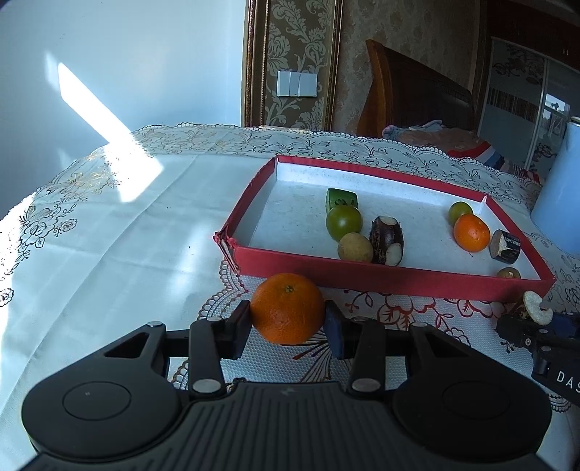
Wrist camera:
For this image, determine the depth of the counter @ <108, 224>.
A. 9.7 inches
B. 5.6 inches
A
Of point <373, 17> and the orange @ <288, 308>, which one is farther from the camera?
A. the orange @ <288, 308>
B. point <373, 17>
B
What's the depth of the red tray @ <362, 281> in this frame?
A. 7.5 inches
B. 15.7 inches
A
